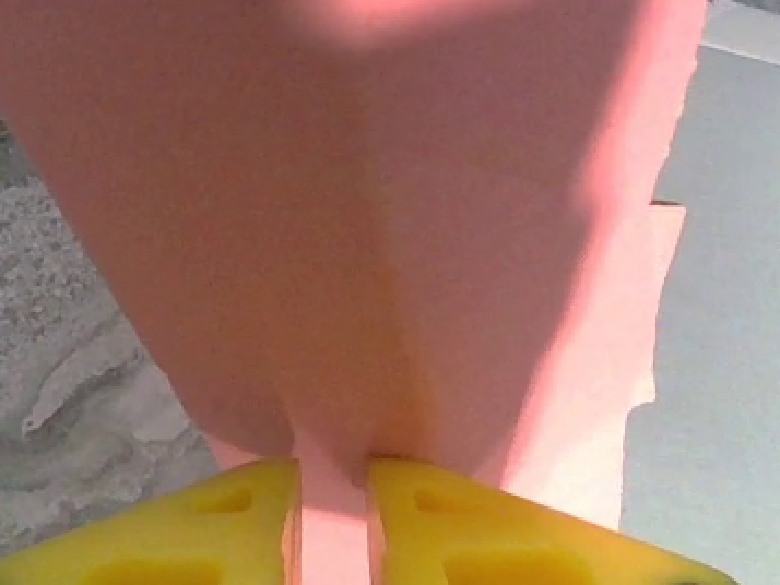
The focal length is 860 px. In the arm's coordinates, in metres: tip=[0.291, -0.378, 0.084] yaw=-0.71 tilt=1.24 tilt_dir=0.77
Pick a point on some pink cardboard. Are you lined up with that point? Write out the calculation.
Pink cardboard: pixel (355, 175)
Spot straight below the gripper: (330, 504)
Offset right in the image ≈ -0.011 m (measured parallel to the ground, though from here the point appears right of the landing spot)
Offset up in the image ≈ 0.002 m
Image right, in the arm's axes = (cos(yaw), sin(yaw)) = (cos(-0.71), sin(-0.71)) = (0.758, -0.652)
Image up, in the arm's axes = (-sin(yaw), cos(yaw)) = (0.652, 0.758)
Move = offset right * image right + offset up * image up = -0.011 * (0.758, -0.652) + 0.002 * (0.652, 0.758) = (-0.007, 0.009) m
New position = tip + move = (0.291, -0.378) + (-0.007, 0.009) = (0.284, -0.369) m
Distance to move = sqrt((-0.007)^2 + 0.009^2) = 0.011 m
Lined up (within 0.02 m)? 0.011 < 0.02, so yes
